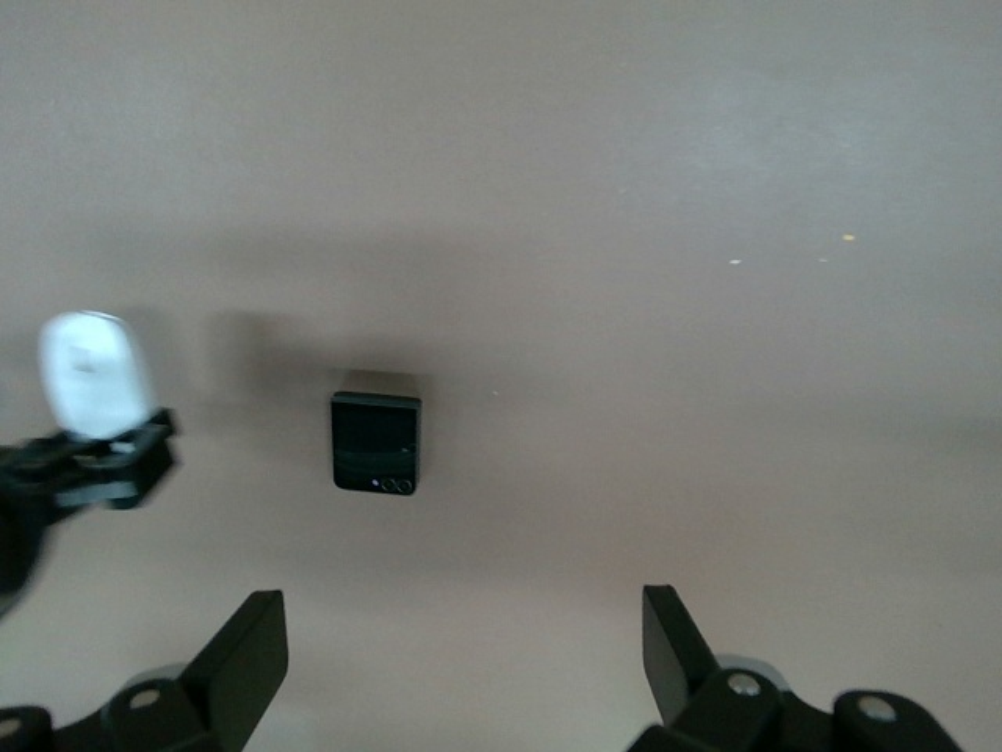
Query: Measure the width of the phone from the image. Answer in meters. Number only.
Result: 0.070
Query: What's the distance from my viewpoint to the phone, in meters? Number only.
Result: 0.488
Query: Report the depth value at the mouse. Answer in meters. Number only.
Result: 0.397
